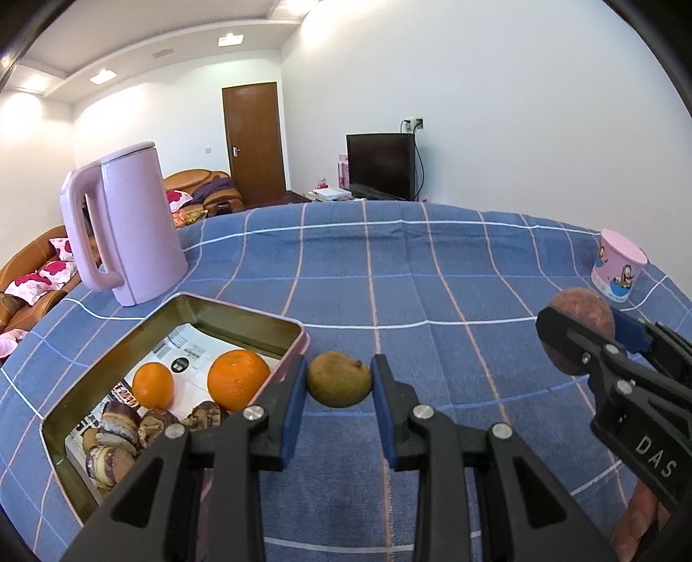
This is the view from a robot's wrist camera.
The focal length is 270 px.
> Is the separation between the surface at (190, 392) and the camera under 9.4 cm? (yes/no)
No.
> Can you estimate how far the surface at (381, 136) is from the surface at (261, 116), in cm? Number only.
292.1
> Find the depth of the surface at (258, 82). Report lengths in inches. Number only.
117.1
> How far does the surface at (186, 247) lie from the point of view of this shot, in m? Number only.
0.393
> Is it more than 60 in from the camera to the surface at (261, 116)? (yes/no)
Yes.
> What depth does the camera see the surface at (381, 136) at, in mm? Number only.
1490
